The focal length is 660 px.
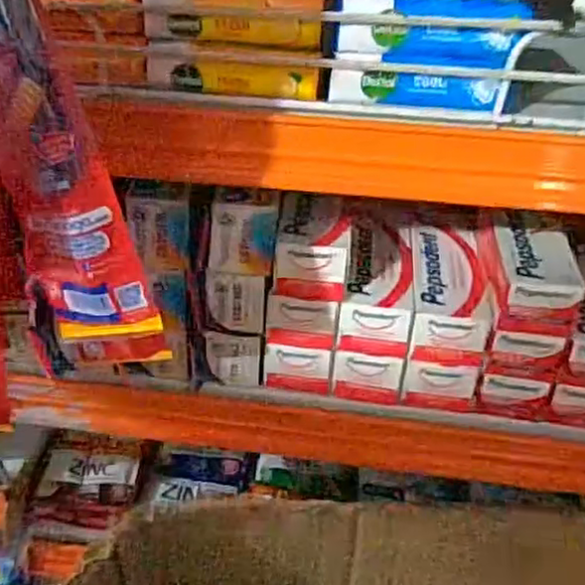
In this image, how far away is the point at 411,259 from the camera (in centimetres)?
44.4

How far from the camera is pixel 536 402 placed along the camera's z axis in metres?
0.43

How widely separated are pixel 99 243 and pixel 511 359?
26.6 cm

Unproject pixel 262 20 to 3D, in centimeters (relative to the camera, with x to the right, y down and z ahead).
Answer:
(-1.5, -12.7, 30.4)

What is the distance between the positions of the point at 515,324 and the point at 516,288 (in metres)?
0.03

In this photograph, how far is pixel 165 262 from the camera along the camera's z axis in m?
0.39

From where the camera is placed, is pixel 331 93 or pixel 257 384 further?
pixel 257 384

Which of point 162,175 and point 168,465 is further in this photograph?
point 168,465

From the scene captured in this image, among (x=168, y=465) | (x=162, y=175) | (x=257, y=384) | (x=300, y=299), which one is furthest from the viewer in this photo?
(x=168, y=465)

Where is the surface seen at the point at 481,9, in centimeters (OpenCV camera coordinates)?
(8.3, -12.8, 30.1)

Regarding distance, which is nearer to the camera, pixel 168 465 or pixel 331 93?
pixel 331 93

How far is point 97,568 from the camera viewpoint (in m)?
0.43

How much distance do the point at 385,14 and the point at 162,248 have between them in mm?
174

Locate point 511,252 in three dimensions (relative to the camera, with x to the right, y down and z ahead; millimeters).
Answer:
(128, -25, 403)

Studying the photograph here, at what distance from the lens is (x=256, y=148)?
1.060ft

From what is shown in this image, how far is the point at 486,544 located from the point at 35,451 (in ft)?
1.24

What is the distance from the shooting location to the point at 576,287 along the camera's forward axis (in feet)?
1.24

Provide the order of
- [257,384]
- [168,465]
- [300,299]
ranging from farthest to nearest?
[168,465] → [257,384] → [300,299]

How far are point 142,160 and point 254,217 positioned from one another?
0.09 m

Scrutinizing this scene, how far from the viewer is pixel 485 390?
1.402 ft

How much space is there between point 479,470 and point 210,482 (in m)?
0.24

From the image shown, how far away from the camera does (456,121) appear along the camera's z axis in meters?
0.32

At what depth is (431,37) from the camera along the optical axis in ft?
1.00
